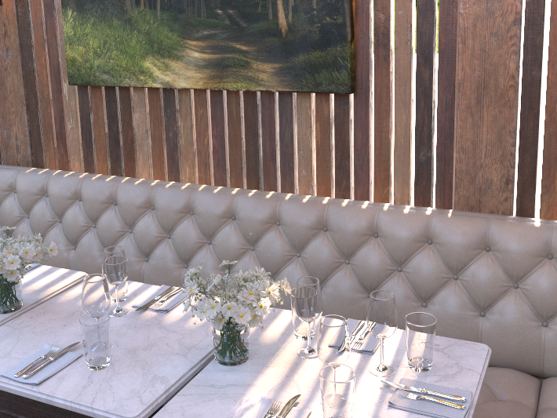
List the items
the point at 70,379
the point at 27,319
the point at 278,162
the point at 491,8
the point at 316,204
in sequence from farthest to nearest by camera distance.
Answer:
the point at 278,162
the point at 316,204
the point at 491,8
the point at 27,319
the point at 70,379

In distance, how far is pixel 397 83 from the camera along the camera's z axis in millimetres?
3066

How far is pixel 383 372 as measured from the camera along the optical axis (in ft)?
6.93

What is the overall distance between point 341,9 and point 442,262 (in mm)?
1176

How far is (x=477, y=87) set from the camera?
9.58 feet

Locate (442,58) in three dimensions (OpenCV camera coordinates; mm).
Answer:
(705, -648, 2953)

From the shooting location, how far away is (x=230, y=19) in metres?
3.25

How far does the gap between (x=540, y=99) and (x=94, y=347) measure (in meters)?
1.97

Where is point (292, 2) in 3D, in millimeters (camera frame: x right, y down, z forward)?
(63, -937, 3090)

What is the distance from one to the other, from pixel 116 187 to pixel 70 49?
80 cm

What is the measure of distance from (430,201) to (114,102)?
5.85 feet

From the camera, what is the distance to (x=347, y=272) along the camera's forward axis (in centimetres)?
313

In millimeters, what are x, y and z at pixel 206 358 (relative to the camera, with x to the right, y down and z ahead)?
(-228, 472, 2249)

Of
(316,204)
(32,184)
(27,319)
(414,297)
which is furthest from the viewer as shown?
(32,184)

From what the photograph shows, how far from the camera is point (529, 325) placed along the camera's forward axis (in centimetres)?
280

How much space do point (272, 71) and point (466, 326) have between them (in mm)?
1415

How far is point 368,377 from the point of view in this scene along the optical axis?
6.90 feet

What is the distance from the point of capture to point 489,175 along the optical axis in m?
3.00

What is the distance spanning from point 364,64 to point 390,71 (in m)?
0.12

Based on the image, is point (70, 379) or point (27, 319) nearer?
point (70, 379)

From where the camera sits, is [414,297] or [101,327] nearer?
[101,327]

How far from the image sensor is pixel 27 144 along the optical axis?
13.5 feet

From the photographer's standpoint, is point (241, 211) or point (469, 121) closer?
point (469, 121)
